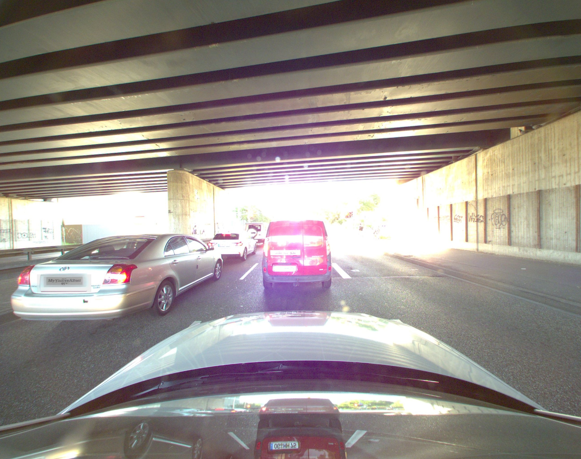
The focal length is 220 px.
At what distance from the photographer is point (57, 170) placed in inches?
576

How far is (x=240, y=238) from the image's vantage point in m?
10.3

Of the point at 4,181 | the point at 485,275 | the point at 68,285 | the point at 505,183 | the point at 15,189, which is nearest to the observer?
the point at 68,285

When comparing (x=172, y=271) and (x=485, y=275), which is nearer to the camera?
(x=172, y=271)

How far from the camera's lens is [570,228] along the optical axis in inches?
266

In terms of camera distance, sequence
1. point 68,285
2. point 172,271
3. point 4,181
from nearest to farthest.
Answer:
point 68,285, point 172,271, point 4,181

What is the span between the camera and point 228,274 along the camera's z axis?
7.38 meters

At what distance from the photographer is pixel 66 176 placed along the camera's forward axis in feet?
47.7

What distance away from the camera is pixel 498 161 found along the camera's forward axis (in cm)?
908

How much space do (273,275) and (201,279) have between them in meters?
1.81

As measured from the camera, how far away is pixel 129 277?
126 inches

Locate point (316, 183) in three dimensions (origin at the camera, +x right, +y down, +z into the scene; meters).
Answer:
(1.88, -3.85, 18.99)

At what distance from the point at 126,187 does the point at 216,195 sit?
26.7 ft

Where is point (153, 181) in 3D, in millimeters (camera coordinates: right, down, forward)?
(-10935, -3541, 16867)

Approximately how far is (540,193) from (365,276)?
686 centimetres

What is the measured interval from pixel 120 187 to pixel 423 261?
74.2ft

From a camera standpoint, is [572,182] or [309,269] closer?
[309,269]

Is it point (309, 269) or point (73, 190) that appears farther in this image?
point (73, 190)

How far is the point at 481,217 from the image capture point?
10071 millimetres

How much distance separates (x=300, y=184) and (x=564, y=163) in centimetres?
1470

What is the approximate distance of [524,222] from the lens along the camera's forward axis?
811cm

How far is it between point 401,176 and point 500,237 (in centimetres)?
975

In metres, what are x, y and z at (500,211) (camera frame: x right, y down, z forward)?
(8.57, -0.68, 9.06)
